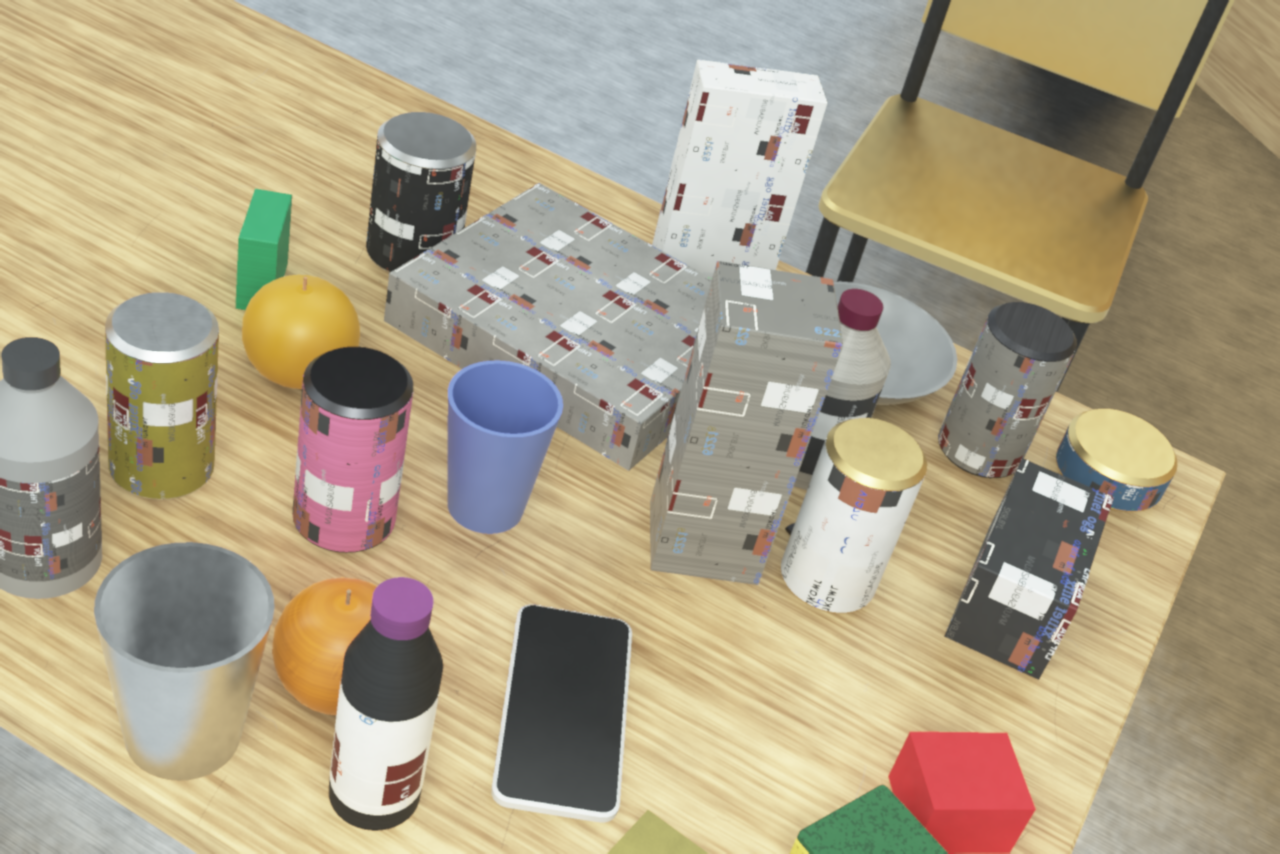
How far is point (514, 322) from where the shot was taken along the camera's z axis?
1165 millimetres

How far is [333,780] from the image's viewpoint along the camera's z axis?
34.43 inches

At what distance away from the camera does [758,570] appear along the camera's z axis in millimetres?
1070

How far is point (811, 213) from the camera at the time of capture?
10.404 ft

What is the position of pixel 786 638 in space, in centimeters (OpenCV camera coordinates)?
(9.5, 13.7, 104.9)

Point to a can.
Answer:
(1118, 458)

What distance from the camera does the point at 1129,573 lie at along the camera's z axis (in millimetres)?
1162

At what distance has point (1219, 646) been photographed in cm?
247.1

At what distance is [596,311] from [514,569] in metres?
0.235

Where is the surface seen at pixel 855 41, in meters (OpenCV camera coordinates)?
(0.502, -0.898, 3.772)

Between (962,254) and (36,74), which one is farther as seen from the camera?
(962,254)

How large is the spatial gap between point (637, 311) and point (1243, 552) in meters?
1.777

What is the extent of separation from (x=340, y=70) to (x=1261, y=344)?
223.2 centimetres

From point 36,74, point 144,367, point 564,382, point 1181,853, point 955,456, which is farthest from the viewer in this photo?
point 1181,853

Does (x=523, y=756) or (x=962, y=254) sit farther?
(x=962, y=254)

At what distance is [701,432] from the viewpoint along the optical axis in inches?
38.97

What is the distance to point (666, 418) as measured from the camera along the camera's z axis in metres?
1.150

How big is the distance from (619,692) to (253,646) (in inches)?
9.64
